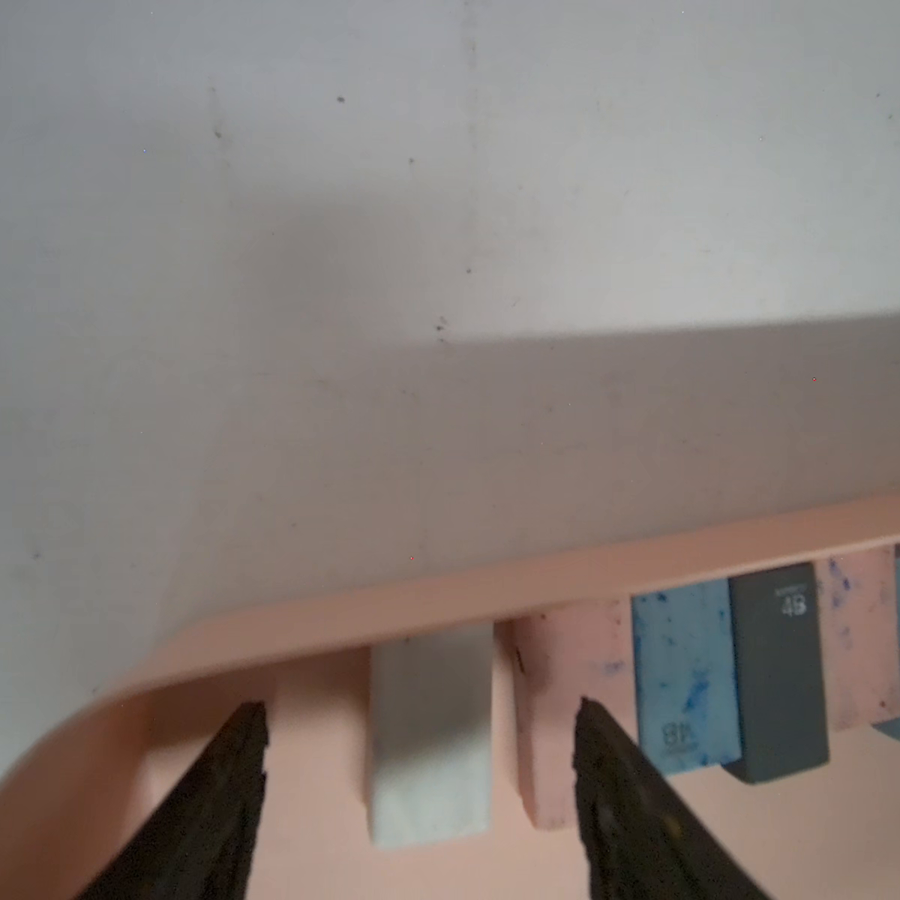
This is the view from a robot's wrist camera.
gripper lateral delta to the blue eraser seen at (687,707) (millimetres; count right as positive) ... +60
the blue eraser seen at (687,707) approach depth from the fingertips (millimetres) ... 13
